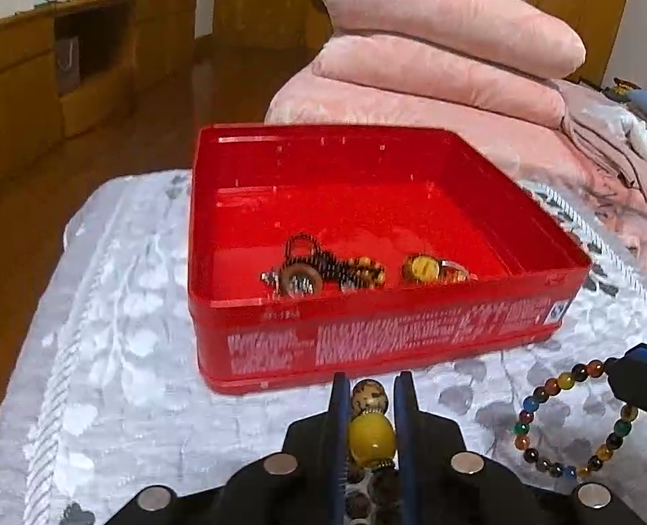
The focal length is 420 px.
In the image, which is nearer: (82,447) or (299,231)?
(82,447)

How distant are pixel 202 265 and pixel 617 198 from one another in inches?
34.30

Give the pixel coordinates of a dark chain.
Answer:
(325, 274)

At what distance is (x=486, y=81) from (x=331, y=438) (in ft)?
3.168

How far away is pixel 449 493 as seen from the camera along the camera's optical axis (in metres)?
0.070

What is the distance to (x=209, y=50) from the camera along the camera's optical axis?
321.5 centimetres

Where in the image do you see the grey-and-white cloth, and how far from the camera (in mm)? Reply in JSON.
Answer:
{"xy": [115, 358], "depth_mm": 222}

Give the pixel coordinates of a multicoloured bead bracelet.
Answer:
(522, 427)

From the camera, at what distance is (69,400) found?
19.4 cm

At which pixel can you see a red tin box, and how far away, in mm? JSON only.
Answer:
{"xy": [372, 331], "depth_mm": 205}

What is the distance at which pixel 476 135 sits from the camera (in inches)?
30.86

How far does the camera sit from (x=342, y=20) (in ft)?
2.824

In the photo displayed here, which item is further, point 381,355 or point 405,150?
point 405,150

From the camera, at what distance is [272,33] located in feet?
11.079

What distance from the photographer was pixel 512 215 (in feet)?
1.035

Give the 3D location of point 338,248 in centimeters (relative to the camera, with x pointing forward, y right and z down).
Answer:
(32.9, 1.1, -1.1)

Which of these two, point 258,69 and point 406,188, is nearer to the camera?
point 406,188

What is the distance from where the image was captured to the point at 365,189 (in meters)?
0.409

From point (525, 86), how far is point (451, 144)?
652 millimetres

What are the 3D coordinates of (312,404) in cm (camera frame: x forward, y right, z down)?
(21.5, -0.7, 7.6)

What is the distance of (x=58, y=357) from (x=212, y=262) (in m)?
0.131

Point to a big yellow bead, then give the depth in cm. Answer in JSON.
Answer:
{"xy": [372, 439], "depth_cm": 10.8}
